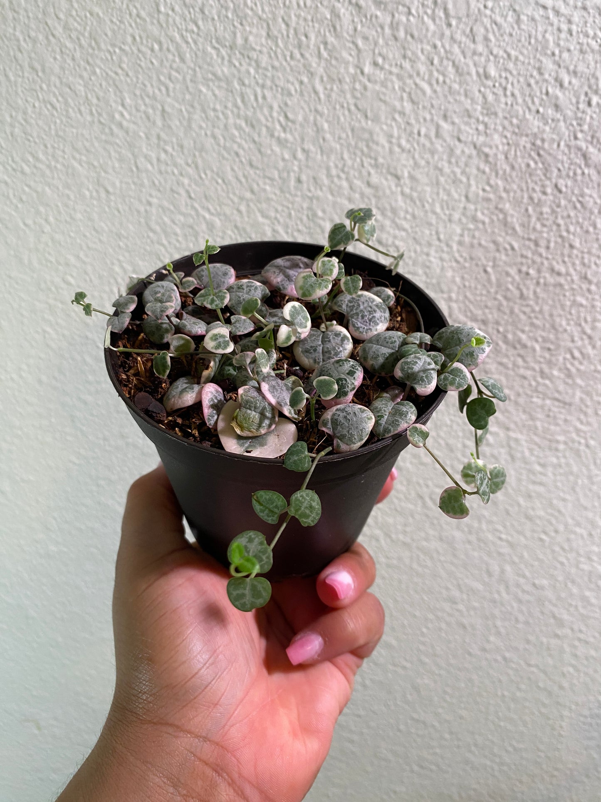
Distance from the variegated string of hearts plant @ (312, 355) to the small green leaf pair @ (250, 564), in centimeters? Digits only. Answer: 7.6
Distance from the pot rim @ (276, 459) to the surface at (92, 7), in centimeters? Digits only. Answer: 21.8
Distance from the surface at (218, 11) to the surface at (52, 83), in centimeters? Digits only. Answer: 7.9
